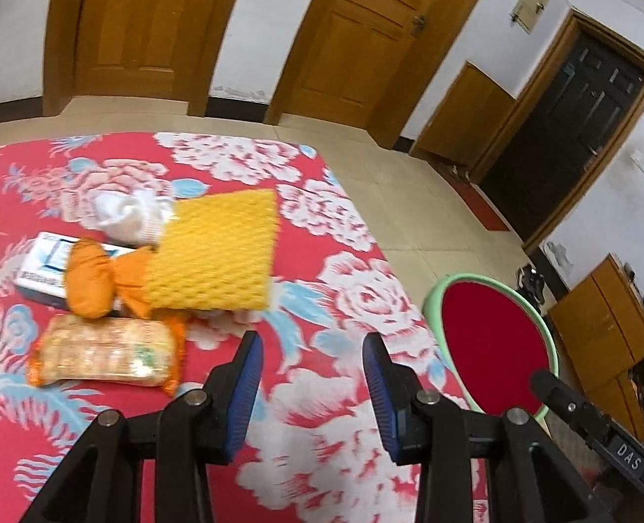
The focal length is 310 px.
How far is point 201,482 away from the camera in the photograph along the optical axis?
50mm

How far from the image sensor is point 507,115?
2.04 meters

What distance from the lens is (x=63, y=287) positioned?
0.469 ft

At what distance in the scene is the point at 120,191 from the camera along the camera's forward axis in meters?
0.24

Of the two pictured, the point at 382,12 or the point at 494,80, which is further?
the point at 494,80

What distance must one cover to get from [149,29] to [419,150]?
206.8 cm

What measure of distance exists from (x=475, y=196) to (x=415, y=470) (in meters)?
2.52

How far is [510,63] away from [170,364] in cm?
270.5

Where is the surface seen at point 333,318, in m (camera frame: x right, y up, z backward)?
(0.009, -0.045, -0.239)

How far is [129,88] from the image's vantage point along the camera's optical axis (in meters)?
1.32

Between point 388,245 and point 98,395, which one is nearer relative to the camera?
point 98,395

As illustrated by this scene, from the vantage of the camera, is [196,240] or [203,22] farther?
[203,22]

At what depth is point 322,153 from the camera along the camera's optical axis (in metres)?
1.65

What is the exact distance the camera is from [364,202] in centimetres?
147.5

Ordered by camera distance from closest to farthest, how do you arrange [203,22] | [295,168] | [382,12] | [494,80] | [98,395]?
[98,395], [295,168], [203,22], [382,12], [494,80]

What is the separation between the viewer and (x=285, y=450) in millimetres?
158

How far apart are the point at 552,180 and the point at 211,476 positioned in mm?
2694

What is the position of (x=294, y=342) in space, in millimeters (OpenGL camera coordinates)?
(-19, -57, -212)

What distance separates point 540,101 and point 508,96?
0.35 meters

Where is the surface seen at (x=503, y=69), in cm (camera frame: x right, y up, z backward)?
(141.7, 148.5, -170.7)

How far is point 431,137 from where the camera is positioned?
2.12m

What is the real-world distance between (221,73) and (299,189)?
143.0 cm

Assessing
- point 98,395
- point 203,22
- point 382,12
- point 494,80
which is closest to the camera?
point 98,395
